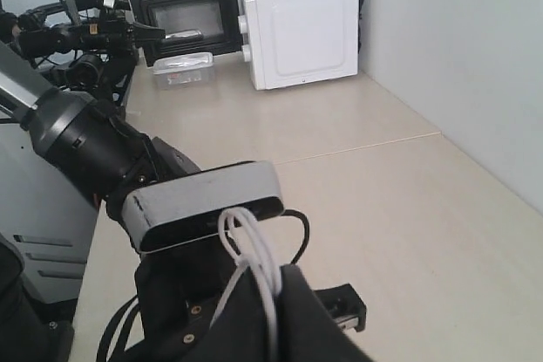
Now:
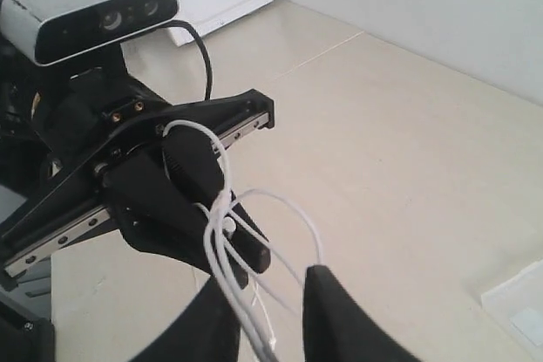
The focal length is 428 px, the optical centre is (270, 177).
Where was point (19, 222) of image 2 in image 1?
moved
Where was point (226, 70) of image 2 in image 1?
[296, 127]
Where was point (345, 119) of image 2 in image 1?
[403, 215]
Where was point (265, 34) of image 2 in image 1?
[341, 104]
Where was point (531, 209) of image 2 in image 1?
out of view
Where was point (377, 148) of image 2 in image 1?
[430, 257]
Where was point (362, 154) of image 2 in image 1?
[413, 258]
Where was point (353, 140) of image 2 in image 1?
[407, 240]
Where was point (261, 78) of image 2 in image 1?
[328, 145]
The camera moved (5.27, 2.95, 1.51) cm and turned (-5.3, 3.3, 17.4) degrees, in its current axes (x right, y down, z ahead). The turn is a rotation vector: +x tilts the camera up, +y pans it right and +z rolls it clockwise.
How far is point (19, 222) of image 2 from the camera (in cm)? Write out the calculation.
In image 1: it moved, so can't triangulate
Depth ≈ 18.5 cm
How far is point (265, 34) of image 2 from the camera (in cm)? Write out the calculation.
In image 1: (341, 104)
Lens distortion: small
Corrected for the turn = (341, 104) rotated by (5.3, -3.3, -17.4) degrees = (286, 49)
Disparity in x = 286 - 265 = 21 px
Pixels from centre = 286 - 270 = 16 px
Depth = (focal length × move right - pixels from centre × move ahead) / disparity = (428 × 5.27 - 16 × 1.51) / 21 = (2255.56 - 24.16) / 21 = 2231.4 / 21 = 106.3 cm
